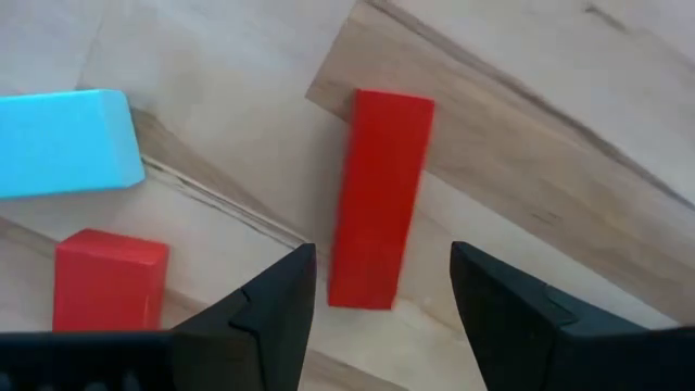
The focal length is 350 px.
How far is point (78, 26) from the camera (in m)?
0.105
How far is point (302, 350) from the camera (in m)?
0.088
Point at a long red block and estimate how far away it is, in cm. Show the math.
Position in the image: (380, 196)
Opposite edges: (365, 308), (394, 94)
Apparent size = √((394 - 365)² + (308 - 94)²) = 216 px
Physical size ≈ 7.7 cm
Distance from the camera = focal length × physical size / apparent size = 350 × 7.7 / 216 = 12.5 cm
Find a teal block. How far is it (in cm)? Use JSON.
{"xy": [65, 143], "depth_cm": 10.2}
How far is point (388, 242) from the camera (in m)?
0.124
